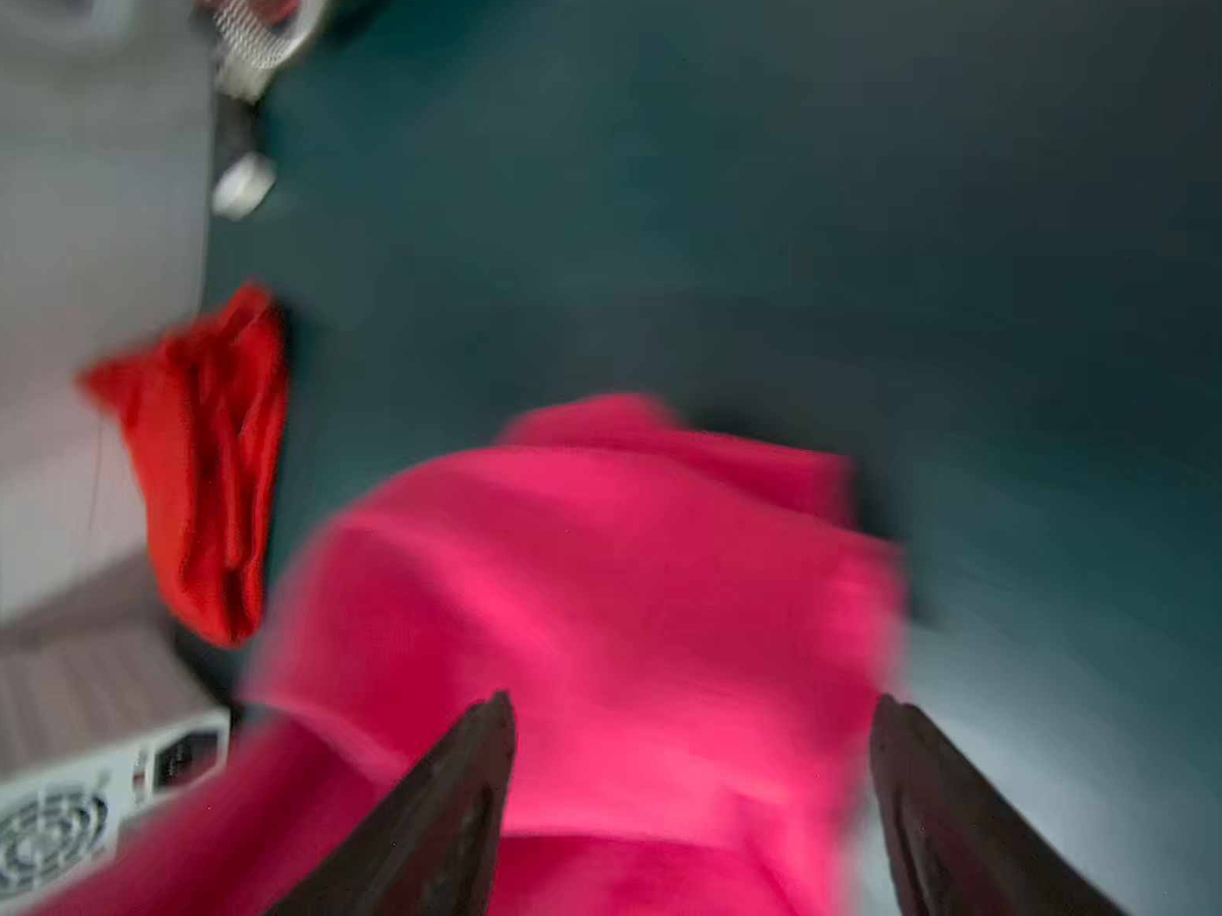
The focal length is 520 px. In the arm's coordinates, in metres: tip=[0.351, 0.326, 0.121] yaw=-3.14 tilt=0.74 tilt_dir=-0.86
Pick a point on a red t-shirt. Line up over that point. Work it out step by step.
Red t-shirt: pixel (199, 466)
Spot straight below the gripper: (826, 615)
Gap right in the picture ~ -0.429 m
Gap up in the picture ~ 0.053 m
Picture right, in the arm's axes = (cos(yaw), sin(yaw)) = (cos(-3.14), sin(-3.14)) = (-1.000, -0.002)
Picture up, in the arm's axes = (-sin(yaw), cos(yaw)) = (0.002, -1.000)
Move = gap right * picture right + gap up * picture up = -0.429 * (-1.000, -0.002) + 0.053 * (0.002, -1.000) = (0.429, -0.052) m
Target = tip + move = (0.351, 0.326) + (0.429, -0.052) = (0.780, 0.274) m
Length of the move = sqrt(0.429**2 + (-0.052)**2) = 0.432 m
Already lined up (within 0.02 m)? 0.432 >= 0.02, so no
